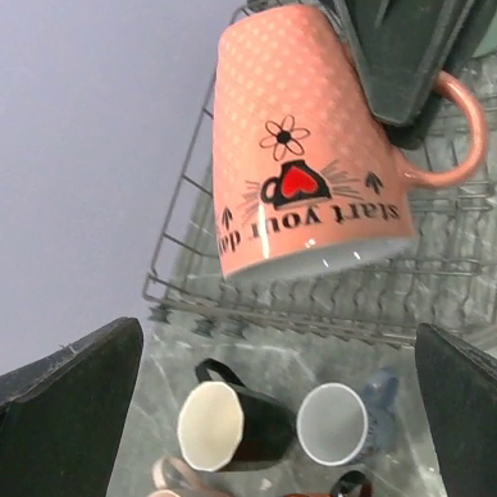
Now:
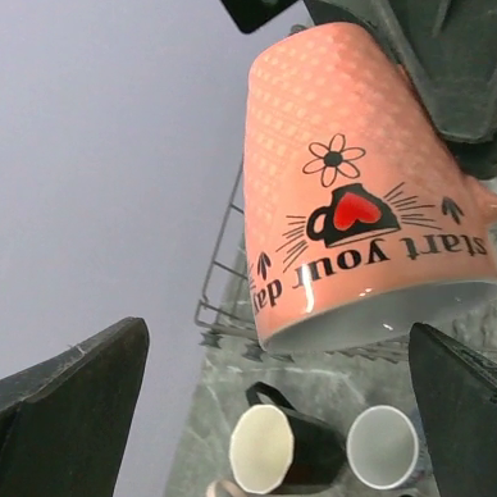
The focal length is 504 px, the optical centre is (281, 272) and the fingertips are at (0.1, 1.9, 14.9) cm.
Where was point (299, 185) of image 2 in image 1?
[256, 156]
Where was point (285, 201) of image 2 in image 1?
[244, 168]
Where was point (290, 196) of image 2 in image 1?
[248, 164]
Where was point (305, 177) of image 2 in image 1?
[261, 150]
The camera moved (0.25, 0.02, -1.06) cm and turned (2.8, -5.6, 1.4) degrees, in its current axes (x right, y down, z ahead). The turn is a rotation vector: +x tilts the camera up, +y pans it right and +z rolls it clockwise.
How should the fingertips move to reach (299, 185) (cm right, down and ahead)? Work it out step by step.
Same point in image 1: (256, 156)
Lens distortion: small
With the camera's turn undone = (256, 156) rotated by (-2.8, 5.6, -1.4) degrees = (303, 182)
Shift in x = 303 − 299 = 4 px, too small to triangulate
Depth by eye ≈ 13.1 cm
Right of the camera = (x − centre x) × depth / focal length = (299 − 281) × 13.1 / 504 = 0.5 cm
Down from the camera = (y − centre y) × depth / focal length = (185 − 272) × 13.1 / 504 = -2.3 cm
Offset = (right, down, depth) − fingertips = (0.5, -2.3, 13.1) − (0.1, 1.9, 14.9) = (0.4, -4.2, -1.8) cm
Between the fingers? no
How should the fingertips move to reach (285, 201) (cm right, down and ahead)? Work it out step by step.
Same point in image 1: (244, 168)
Lens distortion: small
With the camera's turn undone = (244, 168) rotated by (-2.8, 5.6, -1.4) degrees = (291, 194)
Shift in y = 194 − 201 = -7 px, too small to triangulate
Depth by eye ≈ 13.3 cm
Right of the camera = (x − centre x) × depth / focal length = (285 − 281) × 13.3 / 504 = 0.1 cm
Down from the camera = (y − centre y) × depth / focal length = (201 − 272) × 13.3 / 504 = -1.9 cm
Offset = (right, down, depth) − fingertips = (0.1, -1.9, 13.3) − (0.1, 1.9, 14.9) = (0.0, -3.8, -1.6) cm
Between the fingers? no
